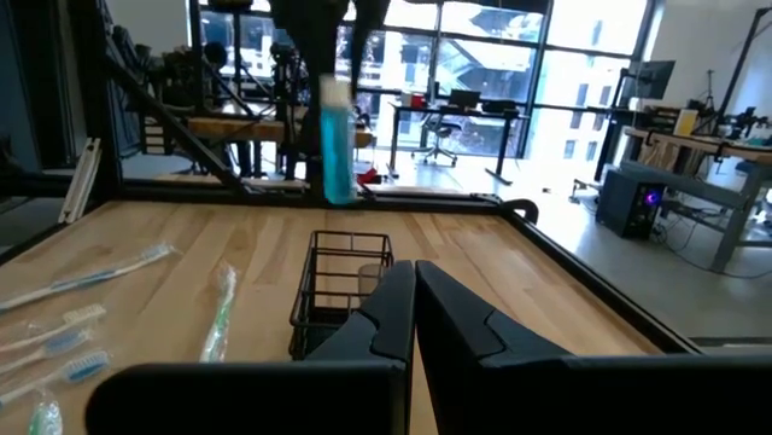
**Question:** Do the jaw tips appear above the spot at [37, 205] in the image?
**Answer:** No.

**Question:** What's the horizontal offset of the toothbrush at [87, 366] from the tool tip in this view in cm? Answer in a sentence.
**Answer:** Compared with the fingertips, the toothbrush at [87, 366] sits off to the side by 25.1 centimeters to the left.

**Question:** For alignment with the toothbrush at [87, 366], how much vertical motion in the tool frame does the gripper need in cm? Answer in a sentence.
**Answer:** In the wrist view, the vertical jog that puts the tool tip in line with the toothbrush at [87, 366] is 17.1 centimeters down.

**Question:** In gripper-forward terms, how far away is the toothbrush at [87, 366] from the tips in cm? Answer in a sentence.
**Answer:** The axial distance from the jaws to the toothbrush at [87, 366] is 15.5 centimeters.

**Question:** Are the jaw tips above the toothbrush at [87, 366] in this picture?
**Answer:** Yes.

